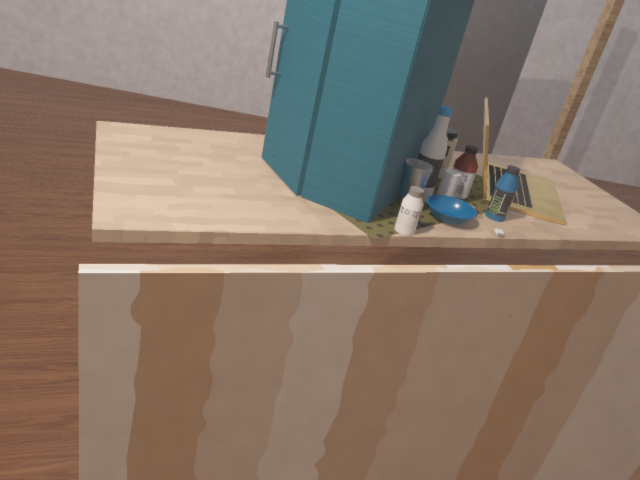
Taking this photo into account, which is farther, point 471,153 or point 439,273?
point 471,153

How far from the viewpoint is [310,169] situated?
4.154 ft

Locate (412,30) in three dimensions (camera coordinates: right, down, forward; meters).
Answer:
(0.171, -0.387, 1.067)

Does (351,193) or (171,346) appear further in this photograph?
(351,193)

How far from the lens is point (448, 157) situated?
154.5 centimetres

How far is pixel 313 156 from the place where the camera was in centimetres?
125.1

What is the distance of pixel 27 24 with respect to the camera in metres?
4.256

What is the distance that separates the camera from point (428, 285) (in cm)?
88.8

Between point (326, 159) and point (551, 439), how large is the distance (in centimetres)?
77.2

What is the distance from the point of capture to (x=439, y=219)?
1334mm

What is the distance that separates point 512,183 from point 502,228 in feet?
0.357

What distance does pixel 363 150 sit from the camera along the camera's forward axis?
1.197 m

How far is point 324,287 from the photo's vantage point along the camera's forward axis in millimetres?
828

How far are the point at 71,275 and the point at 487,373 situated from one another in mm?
1872

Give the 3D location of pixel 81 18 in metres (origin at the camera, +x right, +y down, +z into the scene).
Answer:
(-1.755, -1.630, 4.245)

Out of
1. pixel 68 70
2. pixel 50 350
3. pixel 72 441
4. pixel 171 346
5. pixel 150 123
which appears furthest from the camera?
pixel 68 70

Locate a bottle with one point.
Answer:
(435, 148)

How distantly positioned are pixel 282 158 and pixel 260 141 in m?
0.237
